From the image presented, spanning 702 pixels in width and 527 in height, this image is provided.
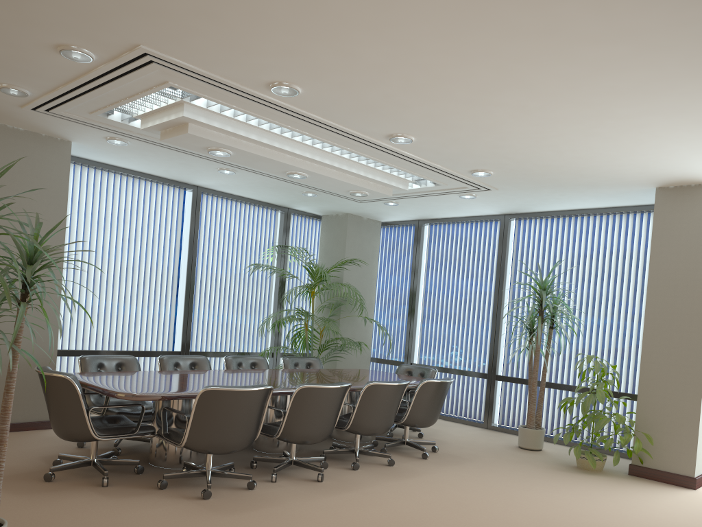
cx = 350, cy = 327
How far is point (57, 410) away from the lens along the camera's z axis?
456cm

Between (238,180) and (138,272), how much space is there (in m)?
1.77

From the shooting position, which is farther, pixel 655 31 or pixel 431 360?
pixel 431 360

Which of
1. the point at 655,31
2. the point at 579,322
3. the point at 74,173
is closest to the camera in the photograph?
the point at 655,31

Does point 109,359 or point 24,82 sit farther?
point 109,359

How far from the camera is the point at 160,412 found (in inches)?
207

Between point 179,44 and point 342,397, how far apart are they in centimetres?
300

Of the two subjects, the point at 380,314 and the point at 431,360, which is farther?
the point at 380,314

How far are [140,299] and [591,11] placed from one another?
20.9 ft

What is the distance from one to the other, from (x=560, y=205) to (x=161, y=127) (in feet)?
16.1

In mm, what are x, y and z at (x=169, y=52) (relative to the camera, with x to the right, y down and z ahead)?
(-1167, -1770, 3890)

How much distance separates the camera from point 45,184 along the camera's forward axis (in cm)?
621

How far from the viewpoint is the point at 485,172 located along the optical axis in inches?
244

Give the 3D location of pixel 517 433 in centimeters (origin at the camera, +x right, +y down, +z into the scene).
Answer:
(227, 144, 824)

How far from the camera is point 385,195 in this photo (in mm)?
6977

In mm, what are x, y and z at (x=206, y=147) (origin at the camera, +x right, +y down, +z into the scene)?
(-1306, -1627, 5471)

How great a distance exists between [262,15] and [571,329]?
19.4 feet

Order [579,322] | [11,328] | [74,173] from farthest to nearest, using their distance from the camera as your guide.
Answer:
[579,322]
[74,173]
[11,328]

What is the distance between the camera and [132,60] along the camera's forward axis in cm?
405

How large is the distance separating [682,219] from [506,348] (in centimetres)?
299

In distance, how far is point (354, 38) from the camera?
3484 millimetres

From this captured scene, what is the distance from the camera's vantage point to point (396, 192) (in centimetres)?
762

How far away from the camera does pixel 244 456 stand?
19.3 feet
